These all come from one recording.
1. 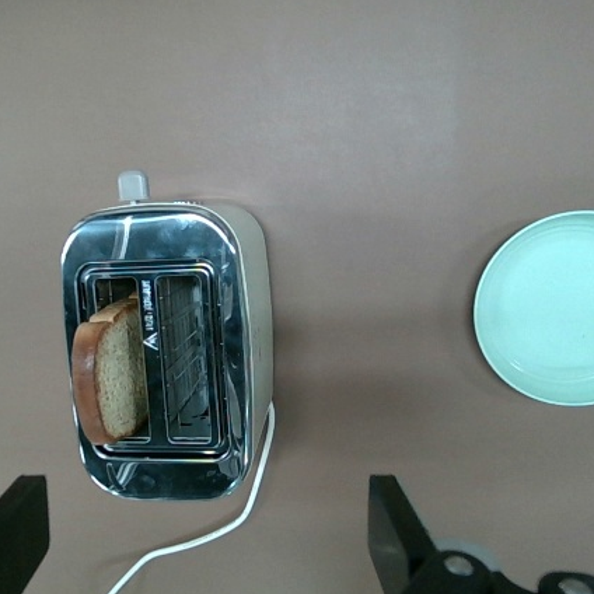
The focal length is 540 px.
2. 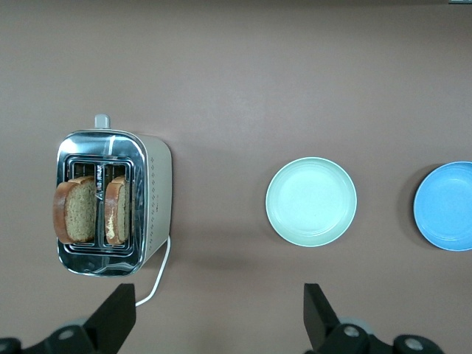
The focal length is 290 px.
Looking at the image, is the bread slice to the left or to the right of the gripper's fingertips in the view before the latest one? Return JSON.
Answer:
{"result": "left"}
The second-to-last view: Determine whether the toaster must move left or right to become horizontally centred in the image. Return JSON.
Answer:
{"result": "right"}
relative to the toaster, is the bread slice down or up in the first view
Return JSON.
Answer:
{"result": "down"}
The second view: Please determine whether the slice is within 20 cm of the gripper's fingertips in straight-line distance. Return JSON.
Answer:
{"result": false}
